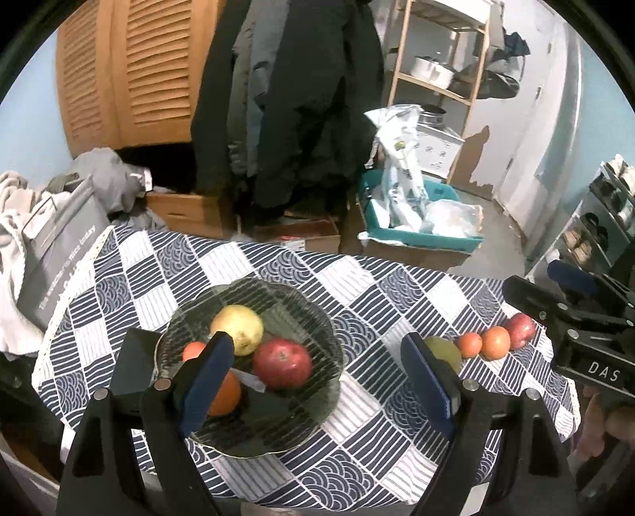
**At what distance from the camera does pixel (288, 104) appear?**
It's 41.4 centimeters away.

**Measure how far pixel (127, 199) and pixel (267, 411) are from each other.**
The distance is about 73.0 centimeters.

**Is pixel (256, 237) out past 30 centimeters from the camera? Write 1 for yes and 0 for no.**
1

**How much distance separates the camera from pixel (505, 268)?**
Depth: 107.3 centimeters.

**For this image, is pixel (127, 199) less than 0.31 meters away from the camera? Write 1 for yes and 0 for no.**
0

